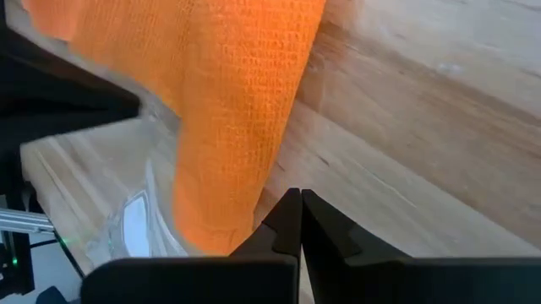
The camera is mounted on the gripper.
| point x=441, y=187 z distance from camera | 0.086 metres. |
| point x=286, y=44 distance from viewpoint | 0.092 metres. |
| d(point x=362, y=46, point x=76, y=220) | 0.336 metres. |
| range to point x=105, y=114 | 0.129 metres. |
| Distance (point x=105, y=114, point x=288, y=109) | 0.090 metres. |
| point x=282, y=67 depth from viewpoint | 0.095 metres. |
| which nearer point x=288, y=109 vs point x=76, y=220 | Point x=288, y=109. |
| range to point x=362, y=46 | 0.090 metres. |
